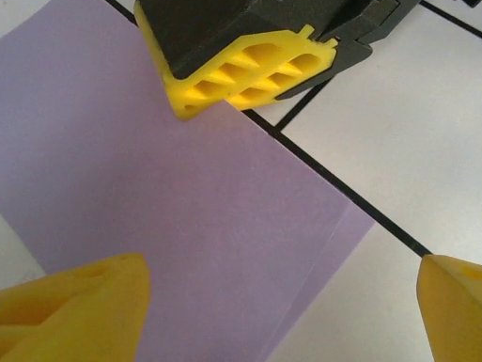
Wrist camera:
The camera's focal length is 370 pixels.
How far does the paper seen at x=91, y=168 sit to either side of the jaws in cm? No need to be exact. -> Left: 8 centimeters
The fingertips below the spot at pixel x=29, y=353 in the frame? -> No
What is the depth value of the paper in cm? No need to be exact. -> 16 centimeters
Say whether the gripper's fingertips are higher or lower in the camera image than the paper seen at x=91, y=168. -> Lower
